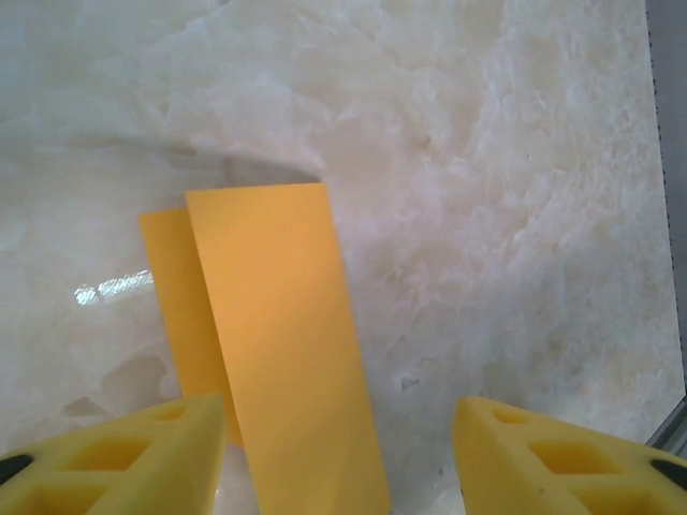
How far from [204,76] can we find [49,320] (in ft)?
0.401

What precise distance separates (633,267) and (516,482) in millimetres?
481

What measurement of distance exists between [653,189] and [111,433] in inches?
22.76

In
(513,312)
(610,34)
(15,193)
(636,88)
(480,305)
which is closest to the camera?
(15,193)

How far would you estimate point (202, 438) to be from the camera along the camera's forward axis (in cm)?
7.8

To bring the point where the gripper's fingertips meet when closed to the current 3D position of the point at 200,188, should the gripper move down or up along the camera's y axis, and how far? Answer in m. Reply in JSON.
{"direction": "up", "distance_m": 0.067}

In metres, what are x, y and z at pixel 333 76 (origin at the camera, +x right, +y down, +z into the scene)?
(-0.002, -0.102, 0.232)

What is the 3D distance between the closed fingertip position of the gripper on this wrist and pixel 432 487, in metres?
0.224

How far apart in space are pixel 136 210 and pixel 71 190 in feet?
0.081

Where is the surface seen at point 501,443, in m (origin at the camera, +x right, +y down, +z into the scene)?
(0.027, 0.030, 0.068)

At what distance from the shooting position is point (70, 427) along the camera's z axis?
0.164 m

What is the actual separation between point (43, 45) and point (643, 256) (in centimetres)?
54.6

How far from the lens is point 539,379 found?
1.134ft

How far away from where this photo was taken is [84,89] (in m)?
0.166

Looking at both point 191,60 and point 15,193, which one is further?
point 191,60

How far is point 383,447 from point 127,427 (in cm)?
20.9

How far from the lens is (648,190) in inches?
18.39

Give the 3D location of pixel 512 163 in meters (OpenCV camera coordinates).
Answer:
(0.136, -0.075, 0.325)

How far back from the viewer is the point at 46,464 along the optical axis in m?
0.061

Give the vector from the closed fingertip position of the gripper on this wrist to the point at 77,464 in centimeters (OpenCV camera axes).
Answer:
(-4.1, -0.3, -2.9)

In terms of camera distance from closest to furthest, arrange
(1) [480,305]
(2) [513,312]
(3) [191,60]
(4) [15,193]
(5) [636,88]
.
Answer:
(4) [15,193] < (3) [191,60] < (1) [480,305] < (2) [513,312] < (5) [636,88]

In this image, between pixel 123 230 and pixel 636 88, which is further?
pixel 636 88

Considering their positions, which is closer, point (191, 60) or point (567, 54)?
point (191, 60)

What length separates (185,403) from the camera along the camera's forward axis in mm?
83

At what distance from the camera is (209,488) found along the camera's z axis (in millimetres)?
83

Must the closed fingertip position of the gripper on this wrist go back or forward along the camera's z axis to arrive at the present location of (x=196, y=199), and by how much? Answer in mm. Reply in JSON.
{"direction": "forward", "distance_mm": 49}

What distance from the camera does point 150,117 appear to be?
0.590ft
